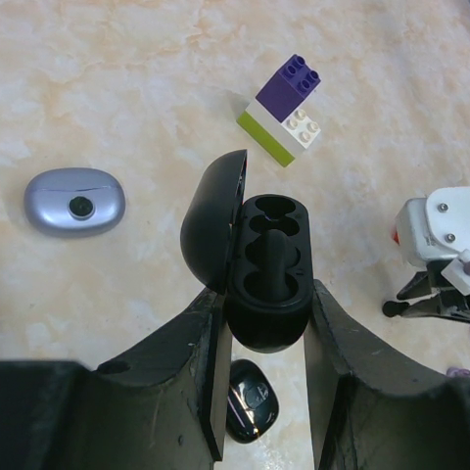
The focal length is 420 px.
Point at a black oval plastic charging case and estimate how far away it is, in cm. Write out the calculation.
Location: (252, 399)
Opposite edges: (251, 441), (254, 364)
Size in the image = sqrt((254 - 251)^2 + (441 - 364)^2) = 77 px
True size ≈ 5.1 cm
Depth = focal length * true size / size in the image = 420 * 5.1 / 77 = 27.8 cm
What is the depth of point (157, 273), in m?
0.32
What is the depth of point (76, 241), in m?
0.29
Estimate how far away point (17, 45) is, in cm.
31.9
